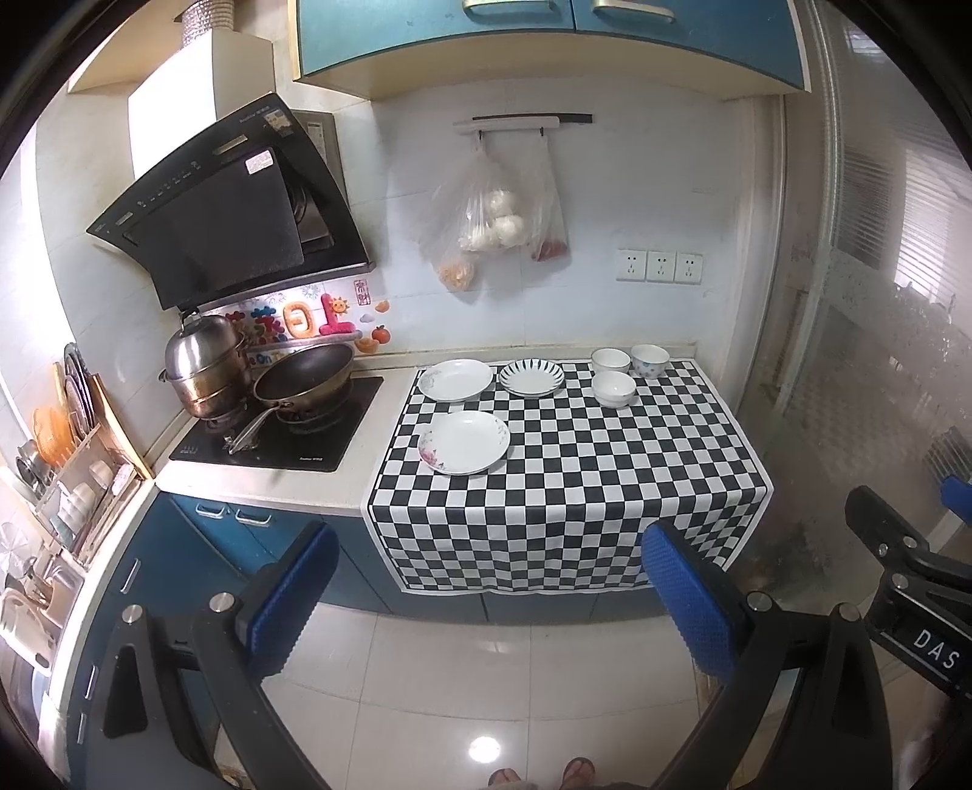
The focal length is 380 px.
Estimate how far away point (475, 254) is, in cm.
84.9
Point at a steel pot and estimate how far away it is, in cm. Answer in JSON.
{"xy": [207, 371], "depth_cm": 79.0}
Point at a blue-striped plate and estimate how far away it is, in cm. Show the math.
Position in the image: (530, 377)
Opposite edges: (498, 378), (564, 378)
Size in the image = 564 - 498 = 66 px
True size ≈ 16.9 cm
Distance = focal length * true size / size in the image = 380 * 16.9 / 66 = 97.3 cm
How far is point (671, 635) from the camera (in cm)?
97.5
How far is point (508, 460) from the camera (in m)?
0.736
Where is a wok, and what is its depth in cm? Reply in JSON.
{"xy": [304, 374], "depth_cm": 94.6}
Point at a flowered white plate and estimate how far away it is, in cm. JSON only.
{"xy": [463, 442], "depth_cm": 78.9}
